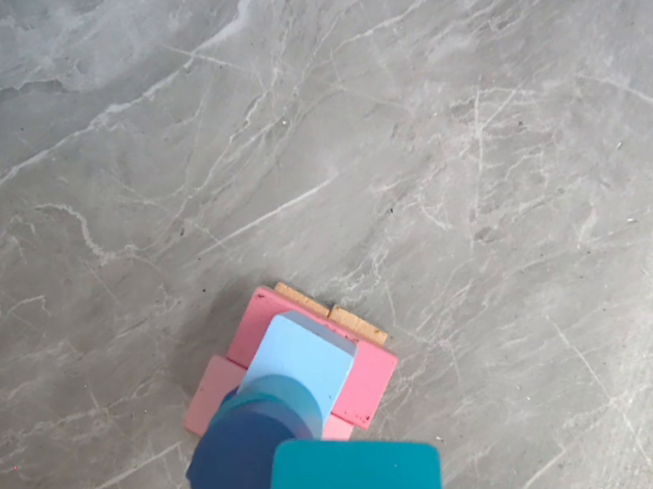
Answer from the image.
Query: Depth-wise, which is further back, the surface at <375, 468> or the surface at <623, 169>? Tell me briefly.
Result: The farther one is the surface at <623, 169>.
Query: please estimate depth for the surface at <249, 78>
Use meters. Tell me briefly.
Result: 0.250 m or so.
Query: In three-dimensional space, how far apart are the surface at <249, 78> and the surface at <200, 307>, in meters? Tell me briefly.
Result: Close to 0.096 m.
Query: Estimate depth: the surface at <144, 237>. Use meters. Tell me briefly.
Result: 0.251 m from the camera.
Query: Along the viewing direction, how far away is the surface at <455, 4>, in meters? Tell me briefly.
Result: 0.241 m from the camera.
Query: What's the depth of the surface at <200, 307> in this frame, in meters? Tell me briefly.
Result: Its depth is about 0.246 m.
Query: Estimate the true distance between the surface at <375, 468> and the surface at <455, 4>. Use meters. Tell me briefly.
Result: Approximately 0.203 m.
